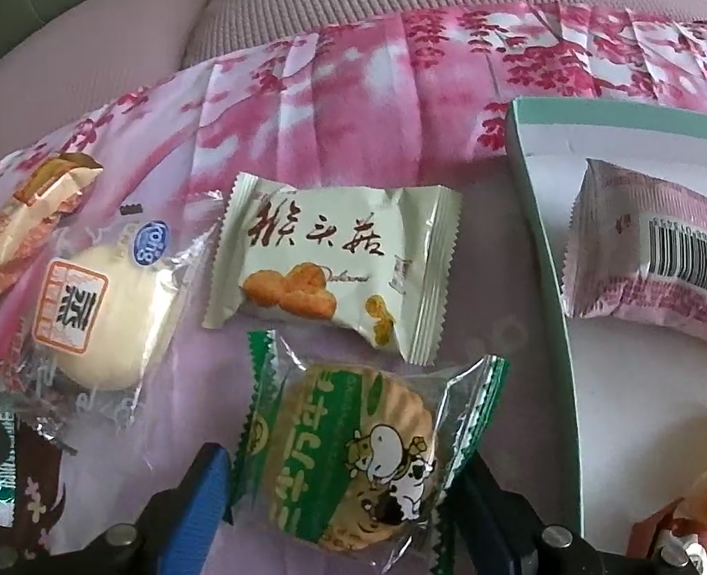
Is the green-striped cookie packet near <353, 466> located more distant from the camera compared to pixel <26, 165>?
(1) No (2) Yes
1
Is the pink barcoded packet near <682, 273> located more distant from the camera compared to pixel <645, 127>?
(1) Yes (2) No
2
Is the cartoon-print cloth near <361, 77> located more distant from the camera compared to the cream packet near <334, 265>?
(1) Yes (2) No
1
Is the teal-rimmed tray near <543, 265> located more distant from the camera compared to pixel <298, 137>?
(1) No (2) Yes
1
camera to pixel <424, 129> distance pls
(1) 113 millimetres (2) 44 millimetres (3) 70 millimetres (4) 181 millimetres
4
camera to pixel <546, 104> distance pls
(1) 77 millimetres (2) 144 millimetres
2
